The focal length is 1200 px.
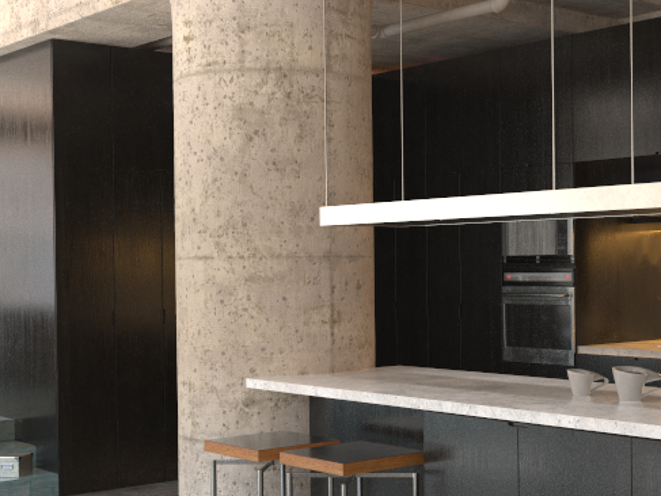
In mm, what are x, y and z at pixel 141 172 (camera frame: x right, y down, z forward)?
(-1295, -517, 8456)

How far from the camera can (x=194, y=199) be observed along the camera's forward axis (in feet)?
20.7

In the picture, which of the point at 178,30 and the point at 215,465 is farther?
the point at 178,30

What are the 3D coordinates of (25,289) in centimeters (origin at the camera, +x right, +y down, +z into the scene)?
(-209, 29, 844)

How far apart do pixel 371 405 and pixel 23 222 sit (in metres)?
3.66

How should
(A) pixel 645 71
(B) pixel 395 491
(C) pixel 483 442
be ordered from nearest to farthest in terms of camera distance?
(C) pixel 483 442, (B) pixel 395 491, (A) pixel 645 71

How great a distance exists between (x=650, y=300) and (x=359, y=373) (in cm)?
306

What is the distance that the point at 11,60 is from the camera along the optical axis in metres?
8.60

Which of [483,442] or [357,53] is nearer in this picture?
[483,442]

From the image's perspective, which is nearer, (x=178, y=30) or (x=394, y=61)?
(x=178, y=30)

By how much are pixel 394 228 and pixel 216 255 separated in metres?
3.34

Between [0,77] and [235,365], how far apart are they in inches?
144

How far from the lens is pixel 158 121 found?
8.54m

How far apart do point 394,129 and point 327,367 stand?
11.7 ft

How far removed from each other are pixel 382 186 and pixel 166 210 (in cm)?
182

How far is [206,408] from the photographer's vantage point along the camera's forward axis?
6245 mm

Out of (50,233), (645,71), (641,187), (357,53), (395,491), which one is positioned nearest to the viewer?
(641,187)

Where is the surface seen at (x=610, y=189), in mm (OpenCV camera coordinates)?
(1043, -220, 4433)

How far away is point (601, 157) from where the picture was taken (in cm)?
769

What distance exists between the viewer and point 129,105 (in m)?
8.41

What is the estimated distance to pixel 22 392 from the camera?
849 centimetres

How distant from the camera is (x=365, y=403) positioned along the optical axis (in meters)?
5.79

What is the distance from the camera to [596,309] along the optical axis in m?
8.01
